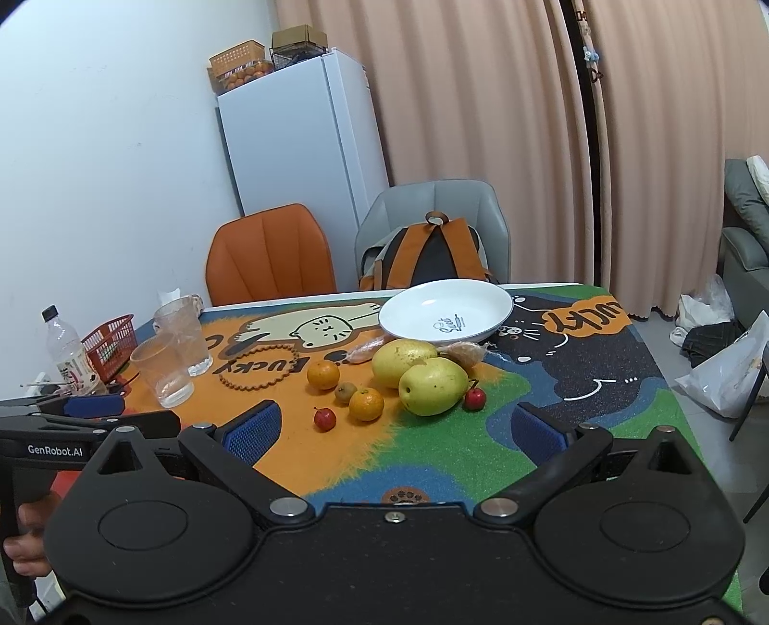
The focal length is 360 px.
[request] Checking: how far is the white plate @ (439, 313) from the small red fruit @ (324, 417)?
(A) 0.54 m (B) 0.14 m (C) 0.07 m (D) 0.28 m
[reply] D
[request] how wide would u say the yellow fruit @ (366, 404) is
(A) 0.08 m (B) 0.17 m (C) 0.04 m
[reply] C
[request] Camera-to-backpack range?
(A) 0.95 m (B) 1.34 m
[reply] A
